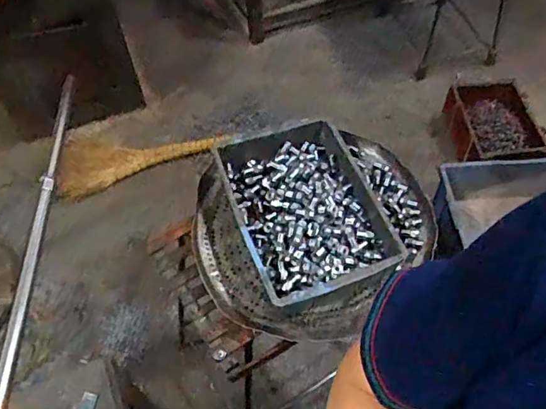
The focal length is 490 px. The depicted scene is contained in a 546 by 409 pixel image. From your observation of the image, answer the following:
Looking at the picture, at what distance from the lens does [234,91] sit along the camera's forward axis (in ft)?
7.07

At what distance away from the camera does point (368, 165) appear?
0.87m

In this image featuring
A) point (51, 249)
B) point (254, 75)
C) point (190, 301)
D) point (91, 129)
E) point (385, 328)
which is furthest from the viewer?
point (254, 75)

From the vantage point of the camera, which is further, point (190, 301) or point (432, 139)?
point (432, 139)

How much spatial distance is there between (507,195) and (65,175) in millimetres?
1500

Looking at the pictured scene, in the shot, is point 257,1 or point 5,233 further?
point 257,1

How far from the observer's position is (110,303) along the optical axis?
1.52 metres

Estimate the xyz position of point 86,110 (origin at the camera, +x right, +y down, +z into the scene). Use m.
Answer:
(-0.664, -0.336, 1.839)

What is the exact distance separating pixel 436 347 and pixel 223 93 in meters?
1.96

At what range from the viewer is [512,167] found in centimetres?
152.7

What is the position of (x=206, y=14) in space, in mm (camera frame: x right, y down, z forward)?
(-306, -882, 2363)

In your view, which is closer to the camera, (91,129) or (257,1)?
(91,129)

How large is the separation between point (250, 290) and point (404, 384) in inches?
16.85

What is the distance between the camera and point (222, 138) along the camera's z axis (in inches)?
68.99

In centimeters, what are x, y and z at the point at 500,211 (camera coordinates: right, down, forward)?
(81.1, 2.3, 168.8)

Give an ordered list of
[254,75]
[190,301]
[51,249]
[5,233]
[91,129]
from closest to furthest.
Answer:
[190,301] < [5,233] < [51,249] < [91,129] < [254,75]

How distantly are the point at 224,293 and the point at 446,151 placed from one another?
48.55 inches

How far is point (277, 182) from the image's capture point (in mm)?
792

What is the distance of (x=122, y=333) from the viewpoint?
142.9 cm

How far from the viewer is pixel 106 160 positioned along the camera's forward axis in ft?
5.73

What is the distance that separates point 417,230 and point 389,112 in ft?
4.31

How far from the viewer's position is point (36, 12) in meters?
1.56

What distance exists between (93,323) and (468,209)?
1278 mm
